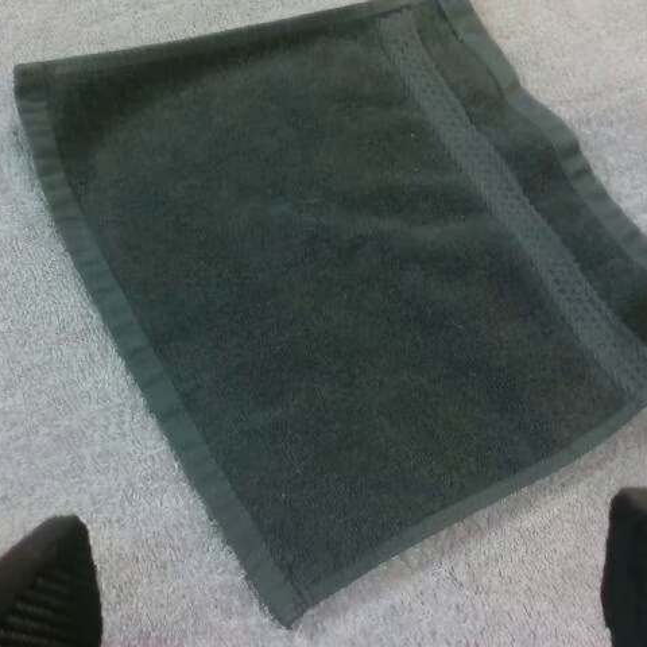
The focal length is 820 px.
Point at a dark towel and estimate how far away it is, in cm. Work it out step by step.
Pixel: (380, 302)
Endpoints: (233, 33), (501, 496)
Span in pixels = sqrt((501 - 233)^2 + (496 - 33)^2) = 535 px
True span ≈ 26.8 cm
Depth = focal length * true span / span in pixels = 820 * 26.8 / 535 = 41.1 cm
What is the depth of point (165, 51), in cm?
41.7
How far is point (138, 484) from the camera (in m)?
0.332
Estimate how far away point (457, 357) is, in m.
0.381
